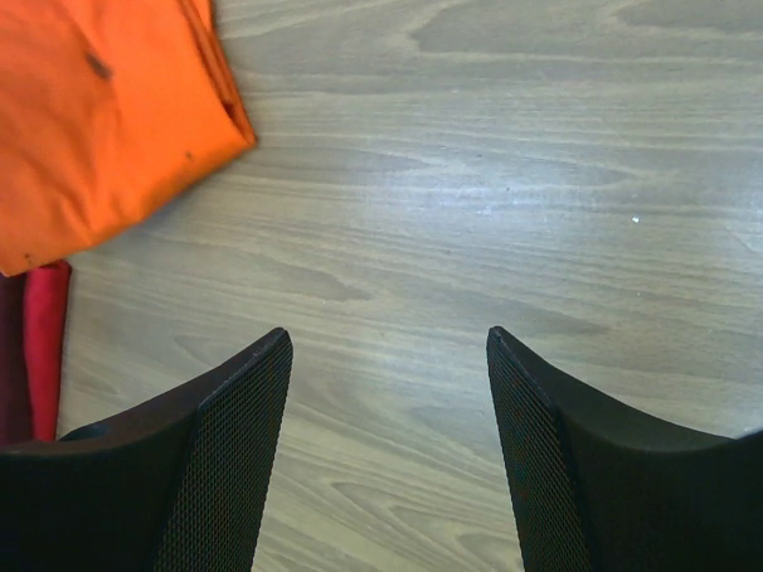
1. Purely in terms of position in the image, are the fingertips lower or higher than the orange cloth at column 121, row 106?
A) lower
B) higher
A) lower
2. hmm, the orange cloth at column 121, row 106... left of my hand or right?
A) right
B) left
B) left
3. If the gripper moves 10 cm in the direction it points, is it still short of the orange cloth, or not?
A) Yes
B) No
A) Yes
